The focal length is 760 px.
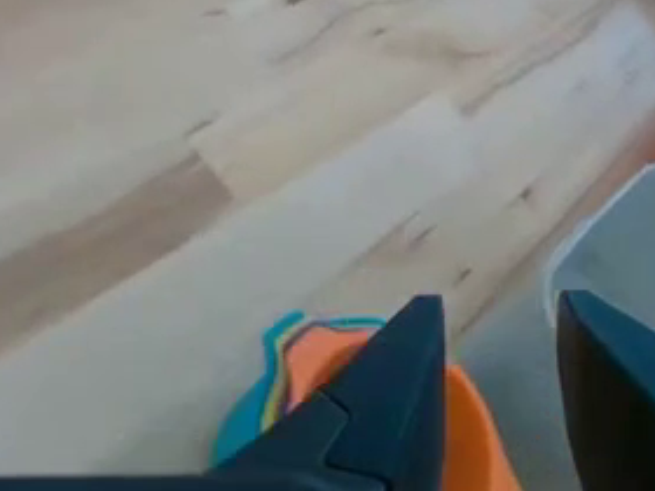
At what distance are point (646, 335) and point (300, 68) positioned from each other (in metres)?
0.300

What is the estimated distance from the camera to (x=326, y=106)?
362 millimetres

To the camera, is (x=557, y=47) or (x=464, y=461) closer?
(x=464, y=461)

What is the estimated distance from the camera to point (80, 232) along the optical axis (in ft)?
0.917

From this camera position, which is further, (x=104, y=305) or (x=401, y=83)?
(x=401, y=83)

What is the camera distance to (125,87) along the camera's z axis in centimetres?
31.5

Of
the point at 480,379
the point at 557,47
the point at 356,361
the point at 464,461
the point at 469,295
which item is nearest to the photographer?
the point at 356,361

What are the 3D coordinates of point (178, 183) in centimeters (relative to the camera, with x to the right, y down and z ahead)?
(-5.7, -2.5, 30.7)

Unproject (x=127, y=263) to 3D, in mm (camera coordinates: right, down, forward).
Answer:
(-70, 6, 283)

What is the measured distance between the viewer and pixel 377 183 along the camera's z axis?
13.97 inches

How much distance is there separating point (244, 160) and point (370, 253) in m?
0.068

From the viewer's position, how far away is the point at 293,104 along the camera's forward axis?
13.90 inches

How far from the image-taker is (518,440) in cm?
29.7

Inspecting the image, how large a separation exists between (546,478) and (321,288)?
11.8cm

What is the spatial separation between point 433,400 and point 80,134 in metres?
0.245

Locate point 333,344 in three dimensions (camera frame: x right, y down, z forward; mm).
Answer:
(3, 30, 235)

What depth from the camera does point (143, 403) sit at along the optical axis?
26.4cm

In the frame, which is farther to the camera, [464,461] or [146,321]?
[146,321]

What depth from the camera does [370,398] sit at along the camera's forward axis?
0.073 meters

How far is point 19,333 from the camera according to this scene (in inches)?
10.10

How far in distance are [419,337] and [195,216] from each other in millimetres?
224

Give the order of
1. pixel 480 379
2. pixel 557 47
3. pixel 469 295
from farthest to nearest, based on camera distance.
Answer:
pixel 557 47 → pixel 469 295 → pixel 480 379

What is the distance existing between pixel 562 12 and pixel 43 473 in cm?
43.1
